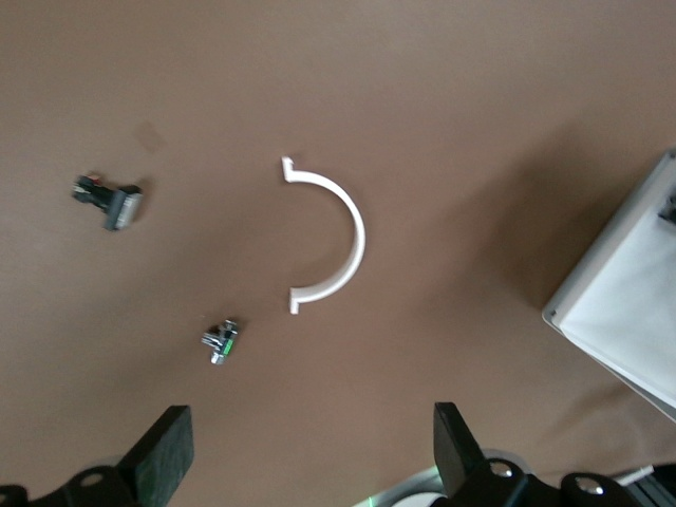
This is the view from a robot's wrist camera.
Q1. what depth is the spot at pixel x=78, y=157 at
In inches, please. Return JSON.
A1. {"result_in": 17.4}

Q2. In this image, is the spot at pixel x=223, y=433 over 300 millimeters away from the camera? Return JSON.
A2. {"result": true}

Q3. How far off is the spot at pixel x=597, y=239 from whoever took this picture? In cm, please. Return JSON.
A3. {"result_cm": 56.8}

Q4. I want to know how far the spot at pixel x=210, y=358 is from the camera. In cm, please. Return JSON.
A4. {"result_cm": 54.8}

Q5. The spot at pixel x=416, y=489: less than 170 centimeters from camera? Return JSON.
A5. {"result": true}

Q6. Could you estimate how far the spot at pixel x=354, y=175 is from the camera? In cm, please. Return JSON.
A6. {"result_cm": 49.0}

